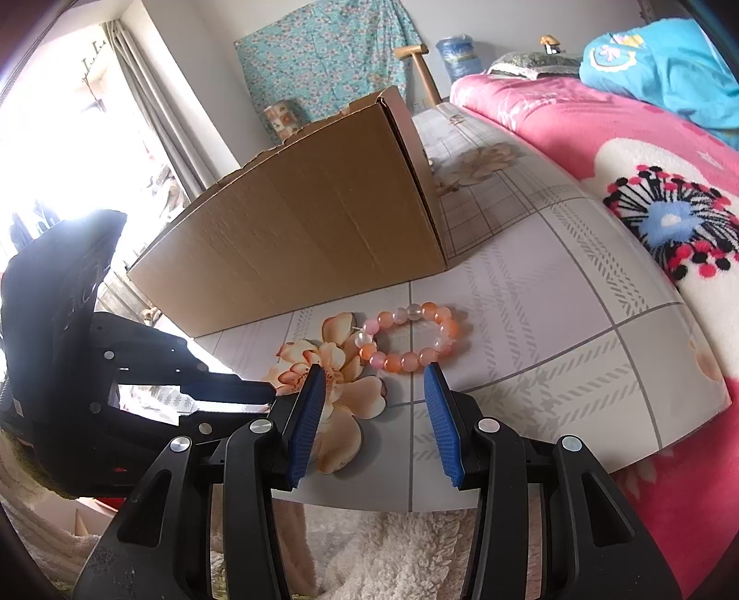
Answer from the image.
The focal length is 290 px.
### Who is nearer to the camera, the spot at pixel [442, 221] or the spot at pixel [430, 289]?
The spot at pixel [430, 289].

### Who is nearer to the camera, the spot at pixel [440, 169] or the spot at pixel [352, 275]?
The spot at pixel [352, 275].

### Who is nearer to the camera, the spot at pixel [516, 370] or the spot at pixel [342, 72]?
The spot at pixel [516, 370].

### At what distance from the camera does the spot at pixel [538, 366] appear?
Around 10.2 cm.

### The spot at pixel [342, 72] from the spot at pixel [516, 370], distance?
Around 221.2 cm.

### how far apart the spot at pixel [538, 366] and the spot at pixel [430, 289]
Around 8.8 cm.

